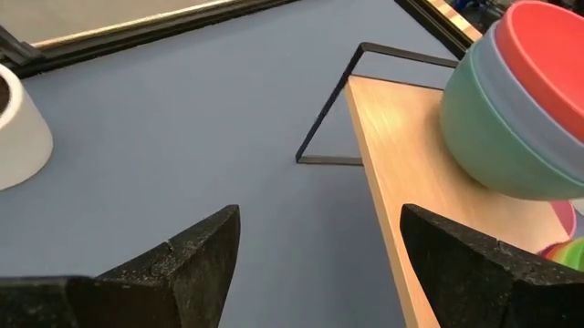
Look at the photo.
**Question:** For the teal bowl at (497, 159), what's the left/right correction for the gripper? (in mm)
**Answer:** Roughly 133 mm right.

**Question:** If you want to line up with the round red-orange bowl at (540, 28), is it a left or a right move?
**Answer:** Should be right.

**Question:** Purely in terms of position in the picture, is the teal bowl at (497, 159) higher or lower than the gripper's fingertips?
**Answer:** The teal bowl at (497, 159) is higher in the picture.

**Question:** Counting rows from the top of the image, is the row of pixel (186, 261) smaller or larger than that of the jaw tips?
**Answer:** The row number is larger for pixel (186, 261).

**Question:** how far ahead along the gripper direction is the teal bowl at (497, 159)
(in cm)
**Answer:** Approximately 10.0 cm.

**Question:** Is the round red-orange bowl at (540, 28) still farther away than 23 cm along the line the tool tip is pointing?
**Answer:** No

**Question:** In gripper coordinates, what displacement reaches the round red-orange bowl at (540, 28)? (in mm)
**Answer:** The gripper should go 181 mm right, 79 mm up and 155 mm forward.

